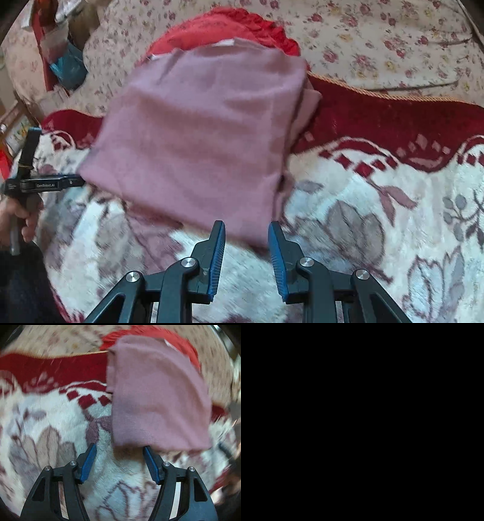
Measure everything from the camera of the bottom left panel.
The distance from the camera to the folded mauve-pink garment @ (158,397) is 0.140 m.
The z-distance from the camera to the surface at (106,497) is 0.092 m.
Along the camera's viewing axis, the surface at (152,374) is 0.146 m out.
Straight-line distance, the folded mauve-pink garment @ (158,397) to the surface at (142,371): 0.055 m.
